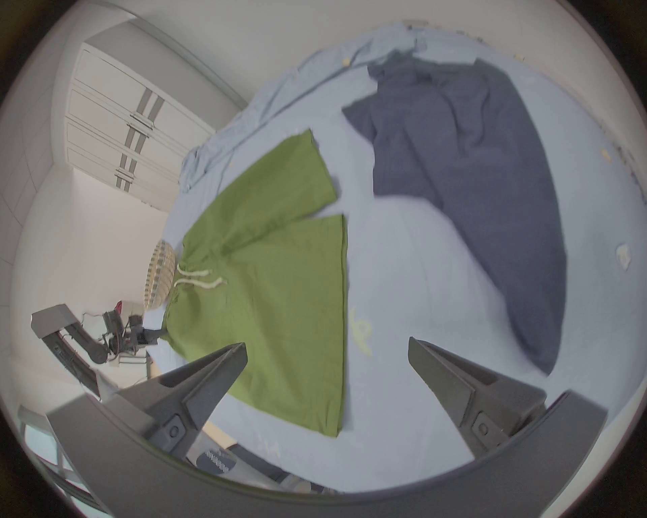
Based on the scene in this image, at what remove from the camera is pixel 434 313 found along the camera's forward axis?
0.469ft

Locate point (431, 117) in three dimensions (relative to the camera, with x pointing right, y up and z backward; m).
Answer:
(0.158, 0.206, -0.184)

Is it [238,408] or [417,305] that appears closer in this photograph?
[417,305]

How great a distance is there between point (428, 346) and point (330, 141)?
0.35 metres

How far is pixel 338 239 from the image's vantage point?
212 millimetres

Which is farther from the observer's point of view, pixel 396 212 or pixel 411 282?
pixel 396 212

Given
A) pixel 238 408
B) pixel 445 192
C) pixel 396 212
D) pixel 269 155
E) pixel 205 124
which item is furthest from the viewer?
pixel 205 124

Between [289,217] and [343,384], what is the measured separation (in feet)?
0.77

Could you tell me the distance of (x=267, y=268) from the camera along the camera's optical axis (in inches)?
10.35

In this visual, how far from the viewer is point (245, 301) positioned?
0.856ft

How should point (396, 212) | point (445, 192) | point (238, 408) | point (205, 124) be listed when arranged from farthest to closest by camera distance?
point (205, 124), point (238, 408), point (396, 212), point (445, 192)

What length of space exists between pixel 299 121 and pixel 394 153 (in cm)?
34.0

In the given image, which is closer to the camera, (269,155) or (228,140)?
(269,155)

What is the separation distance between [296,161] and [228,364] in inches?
13.80

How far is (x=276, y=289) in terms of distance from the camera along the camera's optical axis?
241mm

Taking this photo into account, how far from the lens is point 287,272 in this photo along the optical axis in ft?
0.79

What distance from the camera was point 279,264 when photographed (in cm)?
25.2

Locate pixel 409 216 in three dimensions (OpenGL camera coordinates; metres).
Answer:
(0.099, 0.049, -0.182)

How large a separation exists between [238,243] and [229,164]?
0.46 meters

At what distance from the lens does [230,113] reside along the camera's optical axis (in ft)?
3.60

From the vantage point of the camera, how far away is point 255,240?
0.29m

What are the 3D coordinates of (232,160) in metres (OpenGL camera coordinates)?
(-0.342, 0.374, -0.559)

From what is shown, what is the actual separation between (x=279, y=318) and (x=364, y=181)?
0.22 metres
